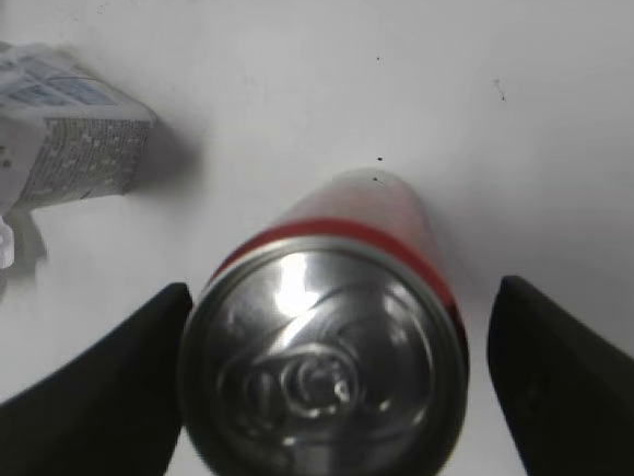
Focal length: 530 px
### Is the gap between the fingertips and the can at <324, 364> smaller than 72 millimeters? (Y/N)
Y.

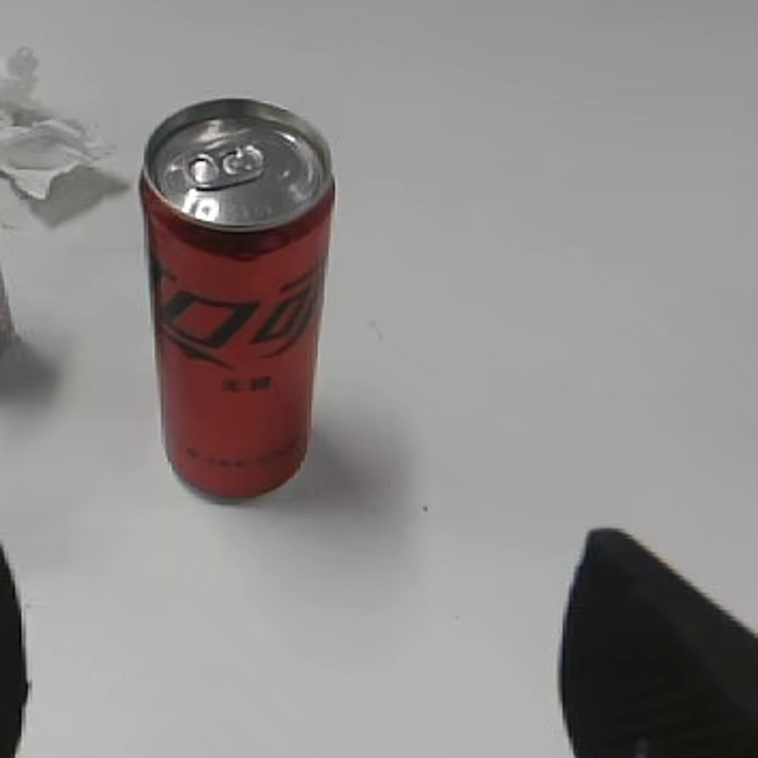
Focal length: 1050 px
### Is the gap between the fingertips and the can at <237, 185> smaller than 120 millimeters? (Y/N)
N.

